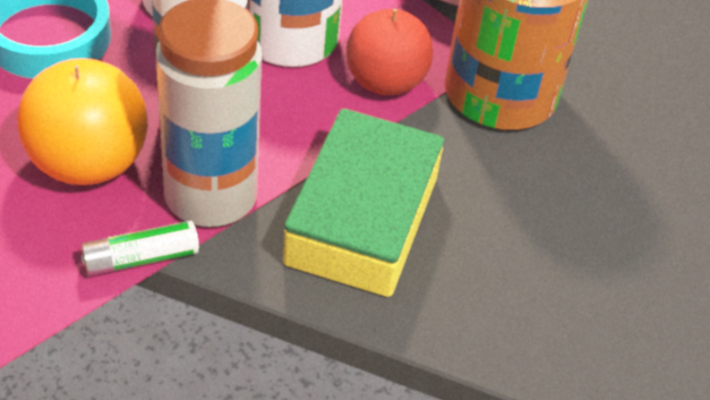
Relative to the camera, the jar seen at (519, 17) sits at a depth of 76.9 centimetres.
A straight line from the jar seen at (519, 17) to pixel (25, 61) would be 34.9 centimetres long.
The range from the camera to pixel (284, 18) is 83.9 centimetres.
The distance of pixel (382, 48) from pixel (117, 382) is about 90.7 centimetres.
From the look of it, pixel (117, 382) is 158.8 centimetres from the camera.
